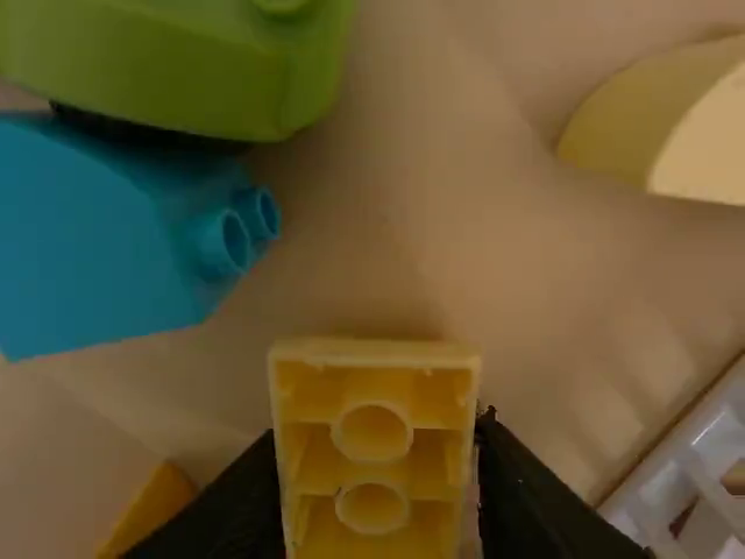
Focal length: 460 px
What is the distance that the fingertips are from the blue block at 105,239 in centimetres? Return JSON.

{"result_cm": 6.6}

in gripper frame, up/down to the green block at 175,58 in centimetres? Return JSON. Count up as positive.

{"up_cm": 7.3}

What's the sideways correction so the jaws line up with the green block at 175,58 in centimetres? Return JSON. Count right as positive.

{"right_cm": -2.3}

